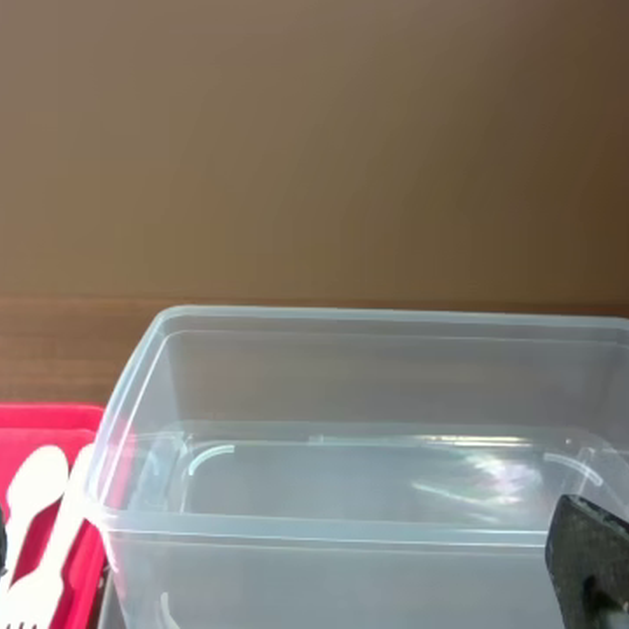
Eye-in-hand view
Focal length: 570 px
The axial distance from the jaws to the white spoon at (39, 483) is one hundred ninety-five millimetres.
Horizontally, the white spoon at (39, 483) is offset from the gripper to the left.
